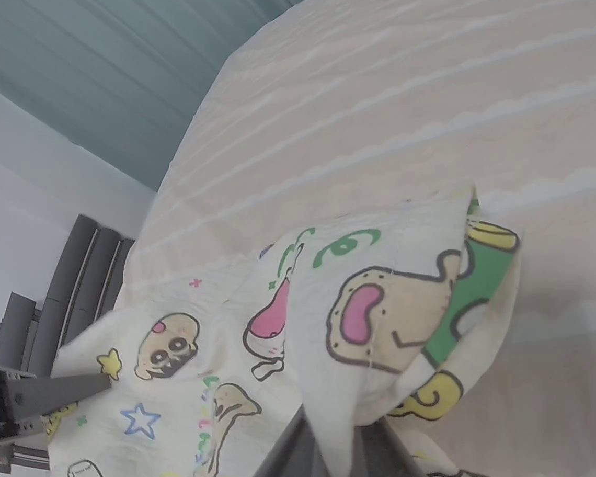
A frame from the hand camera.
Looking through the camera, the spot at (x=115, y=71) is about 50.2 in away.
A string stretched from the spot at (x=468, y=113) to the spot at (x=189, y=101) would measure 66.7 in.
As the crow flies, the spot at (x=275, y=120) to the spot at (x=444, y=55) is 9.4 in.
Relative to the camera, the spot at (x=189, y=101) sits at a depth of 58.7 in.
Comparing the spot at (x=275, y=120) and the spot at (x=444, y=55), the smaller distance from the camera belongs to the spot at (x=444, y=55).
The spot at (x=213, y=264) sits 12.0 in from the camera.
